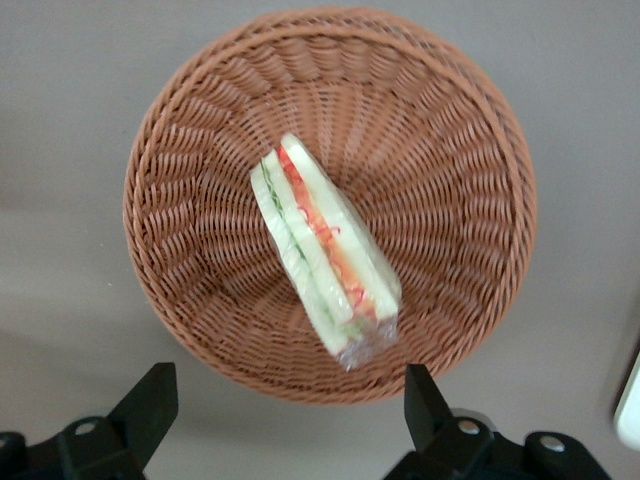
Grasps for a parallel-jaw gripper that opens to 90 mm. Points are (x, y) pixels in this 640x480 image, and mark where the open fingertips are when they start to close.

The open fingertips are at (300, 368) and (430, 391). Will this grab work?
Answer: No

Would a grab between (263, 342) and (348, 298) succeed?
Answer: No

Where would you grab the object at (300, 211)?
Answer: [[296, 314], [398, 253]]

